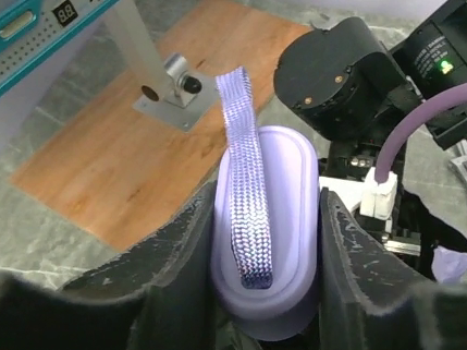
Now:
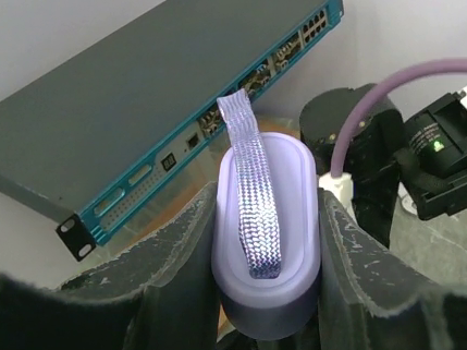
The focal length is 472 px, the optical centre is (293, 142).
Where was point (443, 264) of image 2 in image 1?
[418, 159]
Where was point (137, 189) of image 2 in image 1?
[17, 46]
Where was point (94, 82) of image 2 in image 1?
out of view
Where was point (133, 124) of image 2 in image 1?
out of view
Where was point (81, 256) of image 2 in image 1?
out of view
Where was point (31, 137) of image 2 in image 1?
out of view
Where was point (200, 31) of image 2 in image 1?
out of view
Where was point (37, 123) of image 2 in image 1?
out of view
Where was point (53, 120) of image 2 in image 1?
out of view
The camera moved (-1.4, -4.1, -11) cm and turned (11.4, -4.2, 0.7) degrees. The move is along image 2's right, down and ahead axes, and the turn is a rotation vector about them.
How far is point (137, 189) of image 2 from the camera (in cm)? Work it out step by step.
Same point in image 1: (17, 46)
Lens distortion: small
Corrected for the turn = (17, 46) rotated by (-11.4, 4.2, -0.7) degrees = (66, 146)
Shift in x = 66 − 137 = -71 px
Pixels from centre = 66 − 293 = -227 px
Depth = (focal length × move right − pixels from centre × move ahead) / shift = (472 × (-1.4) − (-227) × (-11)) / (-71) = (-660.8 − 2497) / (-71) = -3157.8 / (-71) = 44.5 cm
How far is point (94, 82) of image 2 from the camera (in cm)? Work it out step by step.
Same point in image 1: out of view, so can't triangulate
Estimated depth ≈ 57.9 cm
